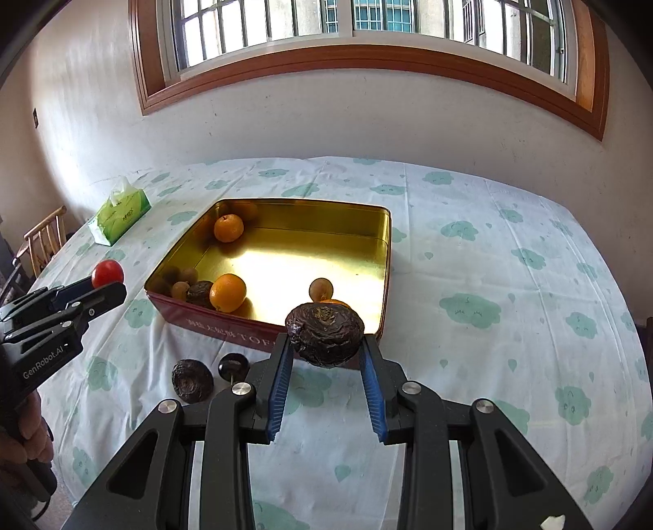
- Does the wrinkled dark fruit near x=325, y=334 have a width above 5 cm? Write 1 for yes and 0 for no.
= 0
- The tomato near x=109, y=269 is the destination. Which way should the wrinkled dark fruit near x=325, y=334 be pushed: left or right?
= left
